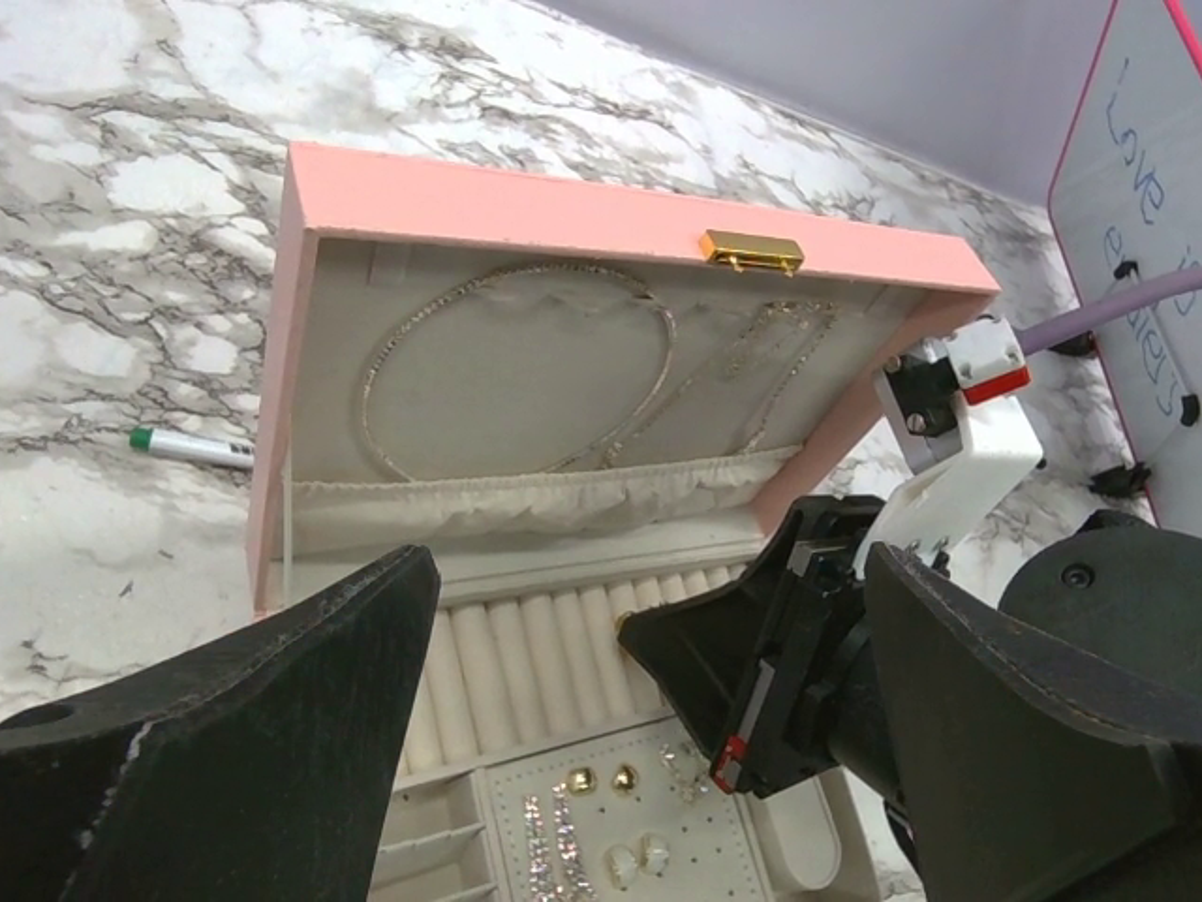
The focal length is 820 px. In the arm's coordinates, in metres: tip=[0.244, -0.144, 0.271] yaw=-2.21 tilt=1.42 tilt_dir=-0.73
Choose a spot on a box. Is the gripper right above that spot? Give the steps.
Box: pixel (571, 356)
Spot straight below the gripper: (366, 774)
Offset right in the image ≈ 0.010 m
Offset up in the image ≈ 0.099 m
Image right, in the arm's axes = (cos(yaw), sin(yaw)) = (cos(-2.21), sin(-2.21)) = (-0.597, -0.803)
Image up, in the arm's axes = (-sin(yaw), cos(yaw)) = (0.803, -0.597)
Move = offset right · image right + offset up · image up = 0.010 · (-0.597, -0.803) + 0.099 · (0.803, -0.597) = (0.074, -0.067) m
New position = tip + move = (0.244, -0.144) + (0.074, -0.067) = (0.318, -0.211) m
Distance to move = √(0.074² + (-0.067)²) = 0.100 m
Lined up (within 0.02 m)? 0.100 ≥ 0.02, so no
